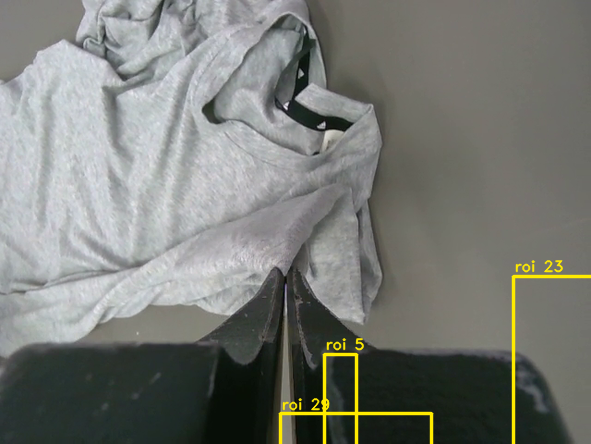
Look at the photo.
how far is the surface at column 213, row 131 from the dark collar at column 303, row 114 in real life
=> It comes to 9.5 cm.
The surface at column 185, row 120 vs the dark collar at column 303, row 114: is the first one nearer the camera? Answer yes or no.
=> no
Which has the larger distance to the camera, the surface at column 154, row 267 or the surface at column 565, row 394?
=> The surface at column 154, row 267 sits farther back.
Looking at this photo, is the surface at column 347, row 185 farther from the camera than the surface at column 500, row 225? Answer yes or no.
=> yes
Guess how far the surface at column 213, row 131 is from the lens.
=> The depth is 31.9 cm.
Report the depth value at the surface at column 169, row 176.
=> Roughly 35.5 cm from the viewpoint.
